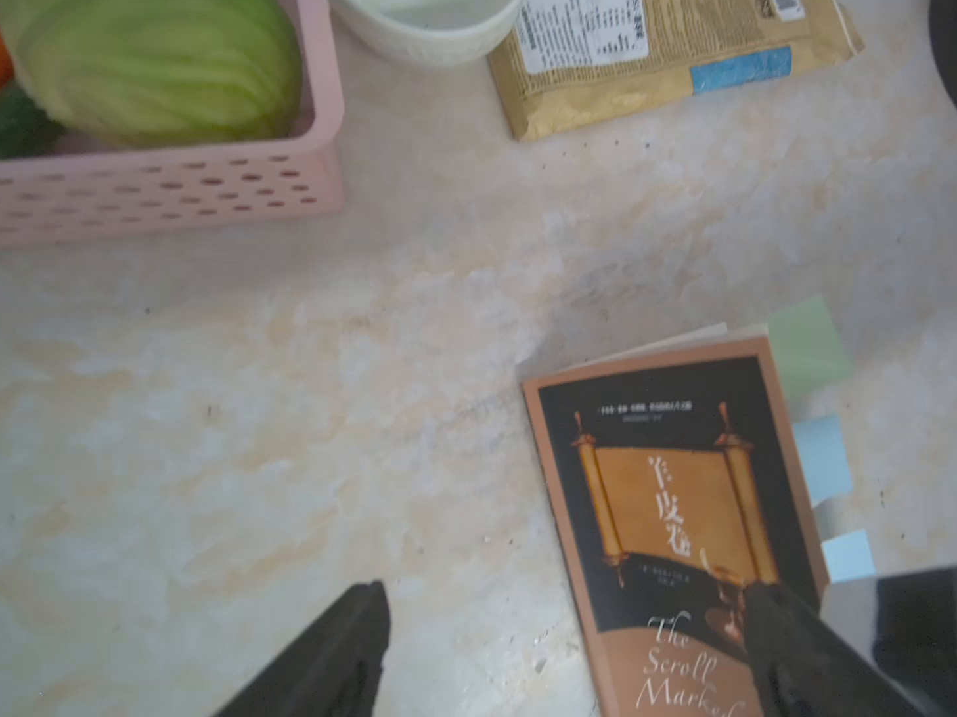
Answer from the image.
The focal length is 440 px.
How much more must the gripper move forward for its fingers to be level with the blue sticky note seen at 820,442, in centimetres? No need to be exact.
18
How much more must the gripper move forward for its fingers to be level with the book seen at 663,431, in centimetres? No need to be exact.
10
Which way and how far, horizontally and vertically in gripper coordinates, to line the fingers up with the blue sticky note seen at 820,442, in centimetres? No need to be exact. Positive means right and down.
+20, +12
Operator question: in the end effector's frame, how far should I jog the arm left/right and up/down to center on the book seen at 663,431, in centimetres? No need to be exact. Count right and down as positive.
+5, +4
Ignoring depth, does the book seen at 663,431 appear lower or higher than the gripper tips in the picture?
higher
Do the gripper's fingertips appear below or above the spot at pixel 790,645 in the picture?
above
